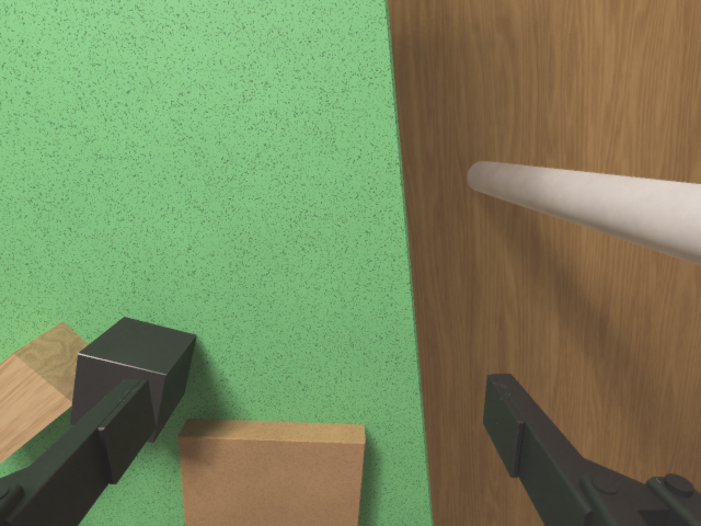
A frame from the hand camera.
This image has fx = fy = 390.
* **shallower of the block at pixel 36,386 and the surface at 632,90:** block at pixel 36,386
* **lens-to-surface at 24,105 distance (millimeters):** 231
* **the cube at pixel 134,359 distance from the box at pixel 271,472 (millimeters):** 133
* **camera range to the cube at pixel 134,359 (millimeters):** 232
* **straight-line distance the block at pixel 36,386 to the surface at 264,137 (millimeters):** 205
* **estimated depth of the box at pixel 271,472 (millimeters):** 288
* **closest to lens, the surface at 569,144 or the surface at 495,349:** surface at 569,144
